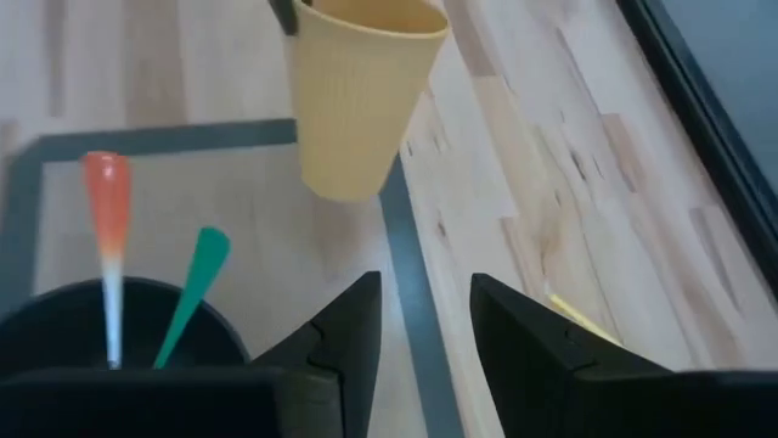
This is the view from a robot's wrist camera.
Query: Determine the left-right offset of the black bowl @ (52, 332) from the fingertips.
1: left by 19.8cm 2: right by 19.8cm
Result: 1: left by 19.8cm
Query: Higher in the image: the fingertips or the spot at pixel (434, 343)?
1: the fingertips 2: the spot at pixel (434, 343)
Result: 1: the fingertips
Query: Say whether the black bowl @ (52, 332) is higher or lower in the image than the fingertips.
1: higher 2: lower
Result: 2: lower
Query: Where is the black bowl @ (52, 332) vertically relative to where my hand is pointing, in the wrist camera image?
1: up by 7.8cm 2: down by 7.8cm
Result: 2: down by 7.8cm
